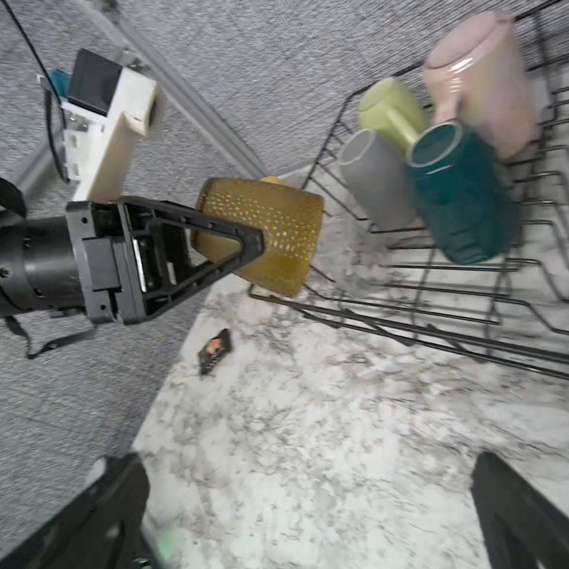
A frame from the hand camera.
Question: Are my finger tips less than 11 inches off from the amber tumbler?
(1) Yes (2) No
Answer: (1) Yes

Question: The dark teal mug located at x=467, y=208, left or right of the fingertips, and how much?
(1) left by 5.0 inches (2) right by 5.0 inches
Answer: (2) right by 5.0 inches

Question: What distance is the tall pale pink mug located at x=474, y=68 from the robot's fingertips?
(1) 8.4 inches (2) 21.7 inches (3) 34.7 inches (4) 13.5 inches
Answer: (4) 13.5 inches

Question: In gripper-forward terms, how far away is the dark teal mug located at x=467, y=208 from the tips?
(1) 4.0 inches (2) 5.7 inches (3) 8.2 inches
Answer: (3) 8.2 inches

